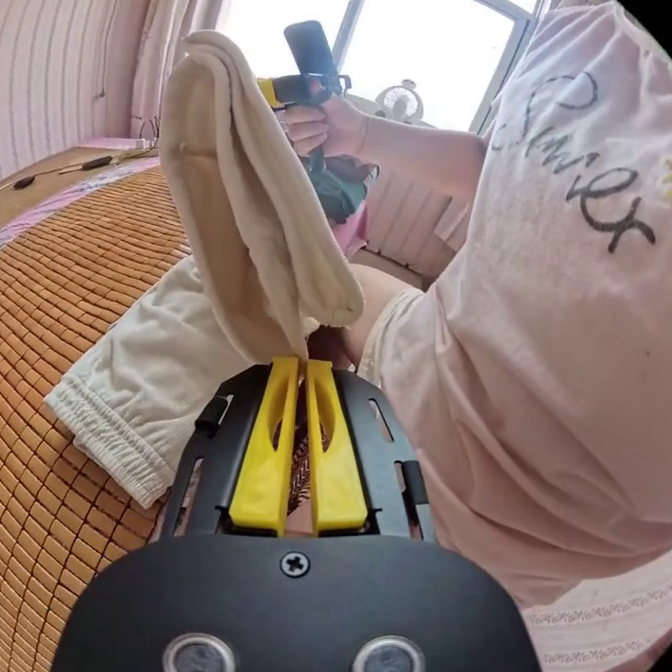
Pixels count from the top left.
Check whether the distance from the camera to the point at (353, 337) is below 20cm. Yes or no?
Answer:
no
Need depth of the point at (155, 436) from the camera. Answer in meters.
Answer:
roughly 0.240m
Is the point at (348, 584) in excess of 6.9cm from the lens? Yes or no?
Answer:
no
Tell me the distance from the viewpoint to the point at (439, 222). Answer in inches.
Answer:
roughly 64.0in
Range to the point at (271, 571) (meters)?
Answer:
roughly 0.039m
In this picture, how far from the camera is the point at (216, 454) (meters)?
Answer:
roughly 0.068m
